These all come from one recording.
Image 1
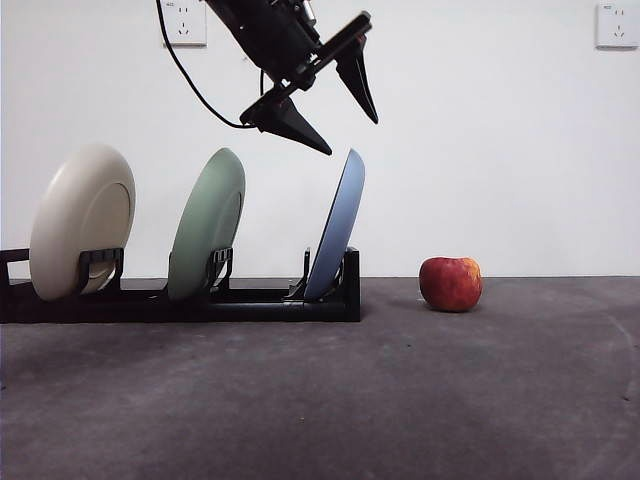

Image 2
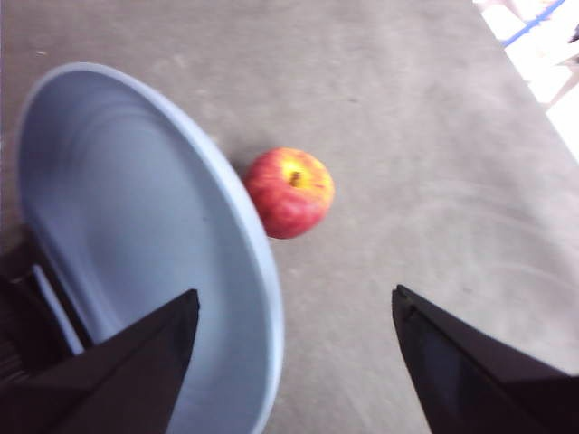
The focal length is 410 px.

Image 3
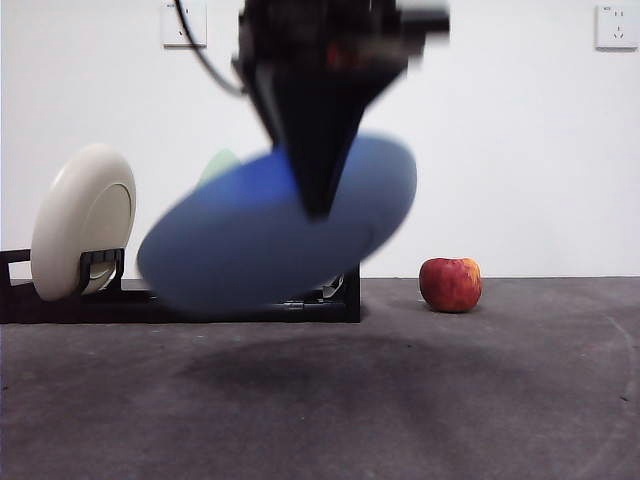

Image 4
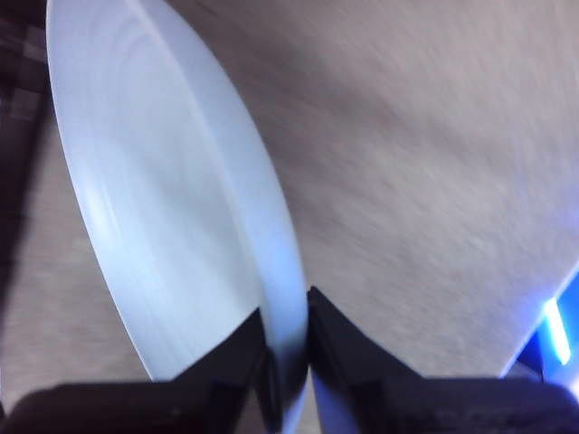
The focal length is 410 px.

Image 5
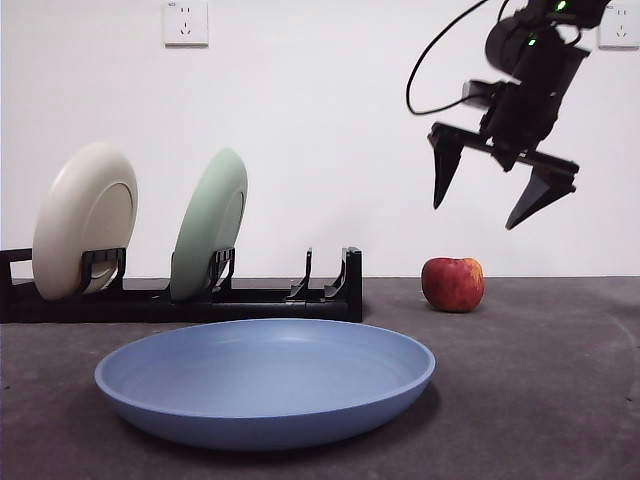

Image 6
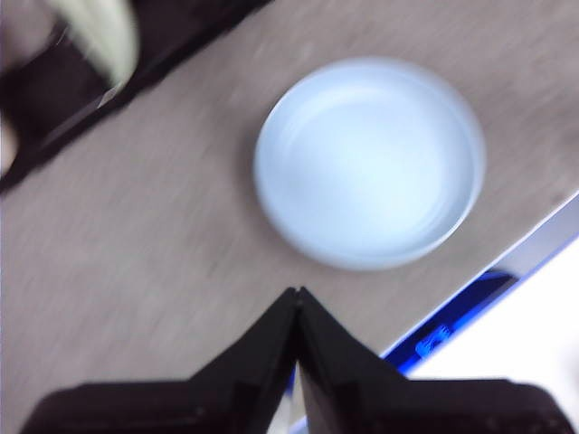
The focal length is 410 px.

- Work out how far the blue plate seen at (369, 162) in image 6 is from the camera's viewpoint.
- ~0.387 m
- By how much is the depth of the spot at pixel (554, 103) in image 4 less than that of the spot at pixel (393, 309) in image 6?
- 0.161 m
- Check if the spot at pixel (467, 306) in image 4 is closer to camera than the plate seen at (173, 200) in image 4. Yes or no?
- no
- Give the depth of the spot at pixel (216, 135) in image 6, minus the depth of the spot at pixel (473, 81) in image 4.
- 0.213 m
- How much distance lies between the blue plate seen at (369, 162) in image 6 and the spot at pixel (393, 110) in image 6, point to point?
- ~0.058 m
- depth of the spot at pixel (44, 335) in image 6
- ~0.384 m
